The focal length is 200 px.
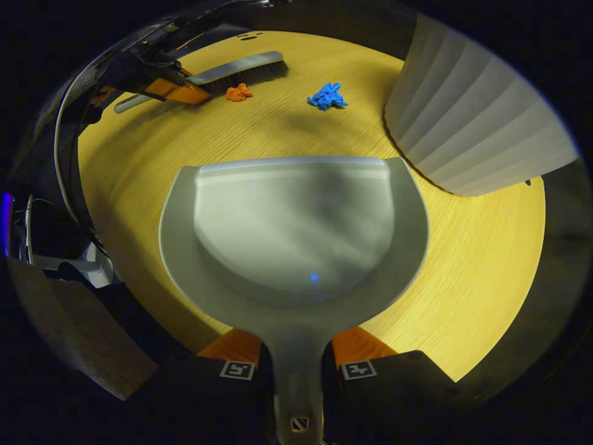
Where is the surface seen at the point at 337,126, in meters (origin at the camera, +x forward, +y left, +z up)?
(0.202, -0.048, 0.127)

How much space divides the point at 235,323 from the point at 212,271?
0.059 meters

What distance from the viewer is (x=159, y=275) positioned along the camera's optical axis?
177 millimetres

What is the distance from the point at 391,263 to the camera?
13.5cm

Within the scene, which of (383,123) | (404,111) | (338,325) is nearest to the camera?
(338,325)

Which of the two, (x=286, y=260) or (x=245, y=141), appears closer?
(x=286, y=260)

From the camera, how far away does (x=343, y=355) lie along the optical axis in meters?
0.079

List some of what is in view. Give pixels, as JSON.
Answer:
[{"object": "broom", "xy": [236, 68]}]

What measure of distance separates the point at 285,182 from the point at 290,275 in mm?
90

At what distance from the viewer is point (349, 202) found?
16.4 cm

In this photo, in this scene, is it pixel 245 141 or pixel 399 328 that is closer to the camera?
pixel 399 328

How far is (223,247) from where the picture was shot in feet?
0.520

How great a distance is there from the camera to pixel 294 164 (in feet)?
0.545

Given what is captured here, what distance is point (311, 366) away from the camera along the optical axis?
0.257 feet

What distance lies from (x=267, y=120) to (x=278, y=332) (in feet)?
0.791

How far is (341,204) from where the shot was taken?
0.164 metres

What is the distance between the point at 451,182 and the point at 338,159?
0.119 meters

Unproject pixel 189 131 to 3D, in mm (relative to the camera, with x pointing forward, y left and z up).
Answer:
(212, 144, 140)
